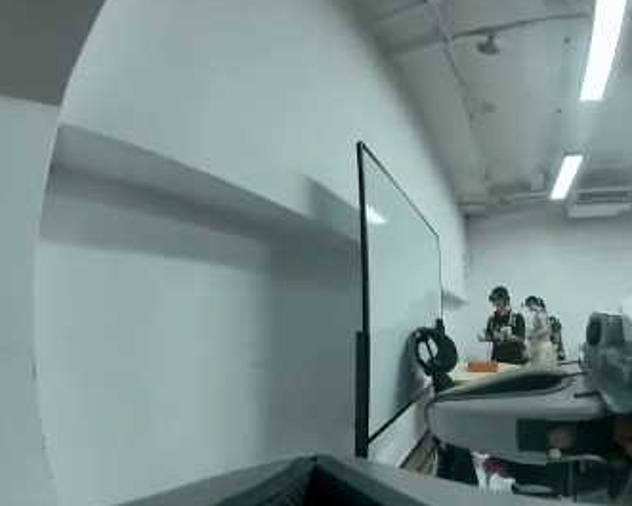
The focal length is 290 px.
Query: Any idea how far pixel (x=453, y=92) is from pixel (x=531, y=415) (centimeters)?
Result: 291.4 centimeters
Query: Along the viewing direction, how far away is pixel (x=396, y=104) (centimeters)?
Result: 201.4 centimeters
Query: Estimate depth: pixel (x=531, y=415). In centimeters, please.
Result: 10.5 centimeters
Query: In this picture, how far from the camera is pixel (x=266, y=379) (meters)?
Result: 0.810 meters
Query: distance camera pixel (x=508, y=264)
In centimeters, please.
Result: 471.8 centimeters
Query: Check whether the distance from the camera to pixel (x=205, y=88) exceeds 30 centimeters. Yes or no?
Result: Yes
